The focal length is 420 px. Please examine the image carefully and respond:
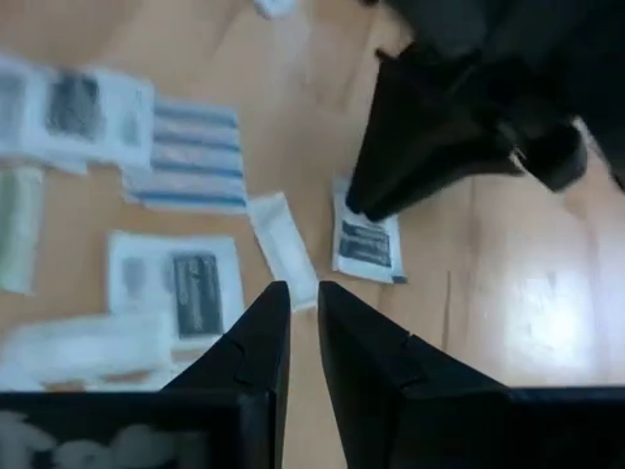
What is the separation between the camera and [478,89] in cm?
17.7

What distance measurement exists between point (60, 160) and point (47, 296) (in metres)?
0.06

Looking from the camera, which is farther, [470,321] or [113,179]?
[470,321]

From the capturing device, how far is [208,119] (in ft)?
0.72

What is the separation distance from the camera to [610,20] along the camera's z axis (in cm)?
15.4

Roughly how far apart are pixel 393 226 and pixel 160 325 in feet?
0.46

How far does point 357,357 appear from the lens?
3.05 inches

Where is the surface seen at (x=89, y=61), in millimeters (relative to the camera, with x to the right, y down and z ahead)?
(-110, -85, 199)

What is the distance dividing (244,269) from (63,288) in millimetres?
76

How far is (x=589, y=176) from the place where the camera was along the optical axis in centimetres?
37.0

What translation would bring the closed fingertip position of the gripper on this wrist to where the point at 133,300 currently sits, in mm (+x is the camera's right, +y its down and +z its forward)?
(-73, 9, 56)

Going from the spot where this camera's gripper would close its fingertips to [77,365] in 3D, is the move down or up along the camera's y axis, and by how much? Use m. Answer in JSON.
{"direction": "down", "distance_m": 0.030}

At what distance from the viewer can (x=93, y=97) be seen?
0.19 metres

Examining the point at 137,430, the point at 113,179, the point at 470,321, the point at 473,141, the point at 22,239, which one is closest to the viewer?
the point at 137,430

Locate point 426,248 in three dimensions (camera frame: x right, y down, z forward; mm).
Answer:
(65, 8, 254)

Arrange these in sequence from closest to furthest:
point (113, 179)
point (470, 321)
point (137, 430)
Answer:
point (137, 430) → point (113, 179) → point (470, 321)

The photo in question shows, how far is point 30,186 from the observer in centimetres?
16.3

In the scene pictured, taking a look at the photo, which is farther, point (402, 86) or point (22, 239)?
point (402, 86)

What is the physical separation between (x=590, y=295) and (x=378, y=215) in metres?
0.18

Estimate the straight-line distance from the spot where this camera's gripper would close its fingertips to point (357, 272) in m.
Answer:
0.12

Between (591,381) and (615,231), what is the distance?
13.8cm

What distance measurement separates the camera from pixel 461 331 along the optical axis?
0.24 m

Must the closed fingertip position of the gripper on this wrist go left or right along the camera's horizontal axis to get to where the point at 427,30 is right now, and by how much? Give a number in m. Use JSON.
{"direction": "right", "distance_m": 0.037}

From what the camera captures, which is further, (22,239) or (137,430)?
(22,239)

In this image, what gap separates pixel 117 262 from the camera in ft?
0.55

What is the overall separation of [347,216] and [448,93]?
8.5cm

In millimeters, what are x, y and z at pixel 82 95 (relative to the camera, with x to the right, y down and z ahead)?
(-107, -65, 188)
